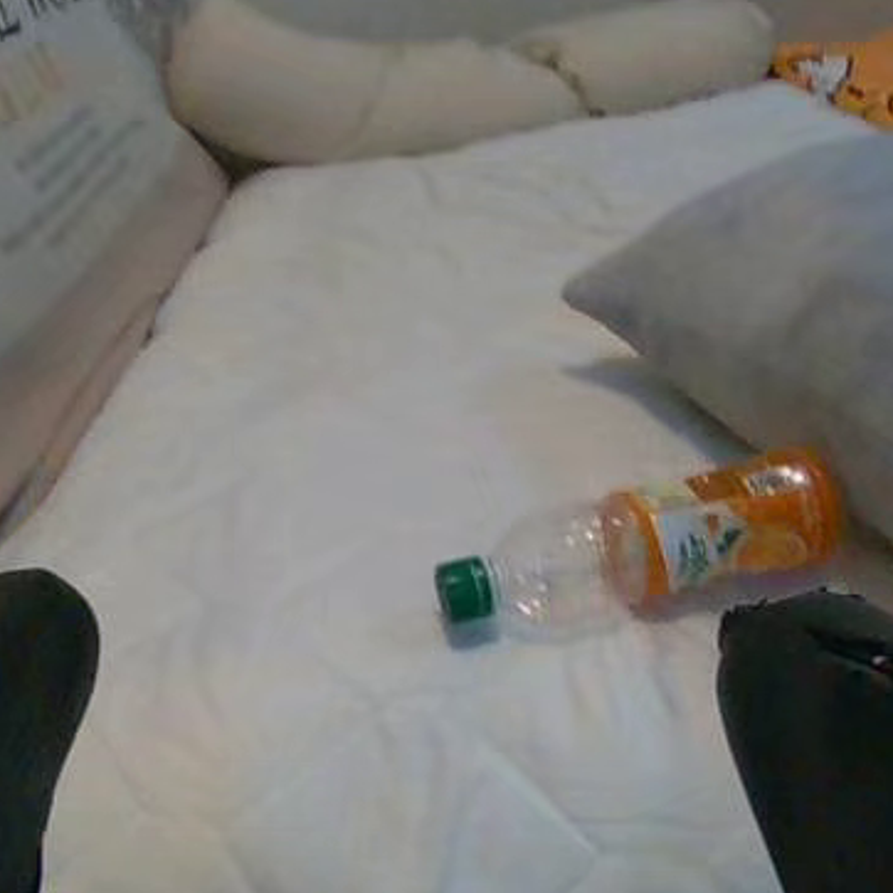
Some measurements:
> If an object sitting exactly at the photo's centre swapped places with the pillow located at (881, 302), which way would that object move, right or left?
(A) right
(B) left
(A)
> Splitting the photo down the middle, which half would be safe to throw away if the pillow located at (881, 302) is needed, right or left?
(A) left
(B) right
(A)
